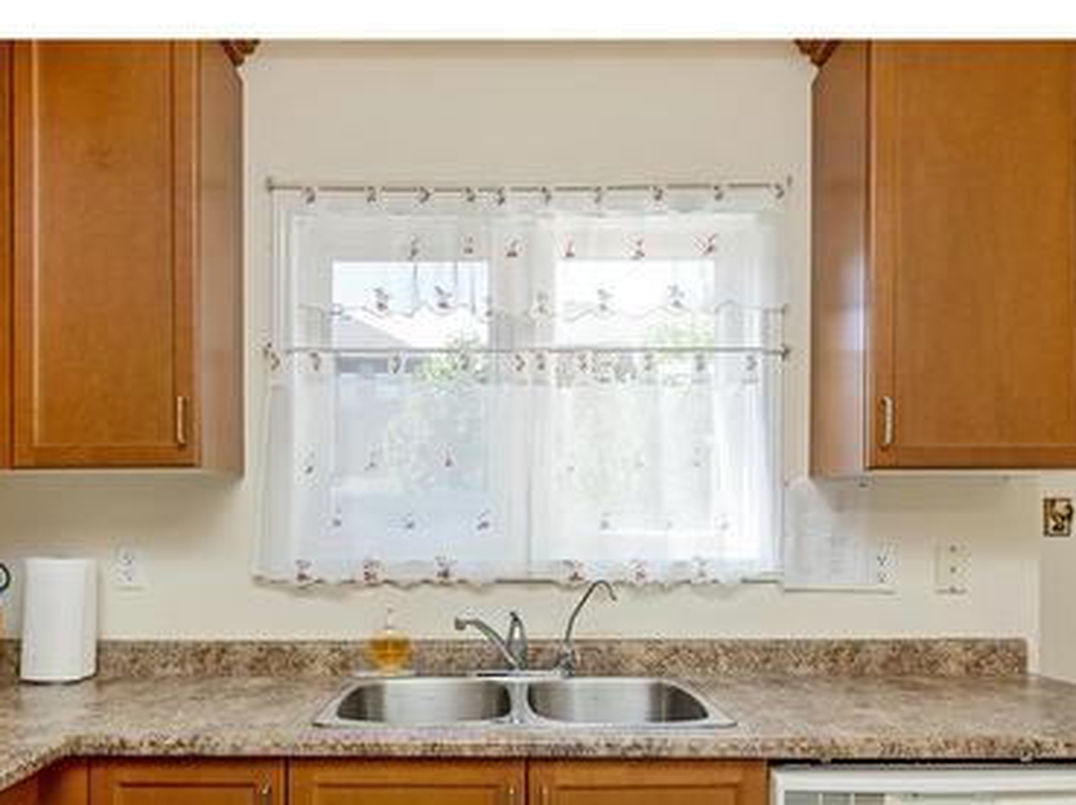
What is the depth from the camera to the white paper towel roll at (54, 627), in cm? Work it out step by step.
Edges: (62, 556), (58, 683)
Physical size across the line of sight: about 30.2 cm
Size in the image = sqrt((62 - 58)^2 + (683 - 556)^2) = 127 px
Focal length: about 850 px
Depth = focal length * physical size / size in the image = 850 * 30.2 / 127 = 202.1 cm
